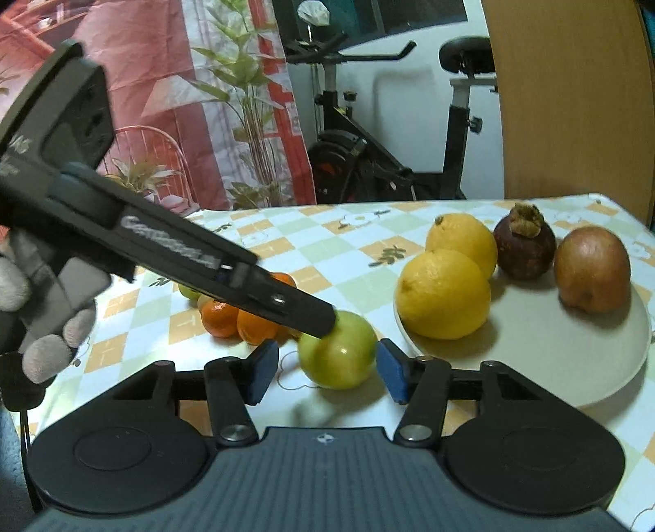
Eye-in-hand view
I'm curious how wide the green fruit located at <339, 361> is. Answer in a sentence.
A gripper closing on the green fruit located at <339, 361> needs an opening of about 3.8 centimetres.
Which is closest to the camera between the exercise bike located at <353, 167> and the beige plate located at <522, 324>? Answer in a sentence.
In this photo, of the exercise bike located at <353, 167> and the beige plate located at <522, 324>, the one closer to the camera is the beige plate.
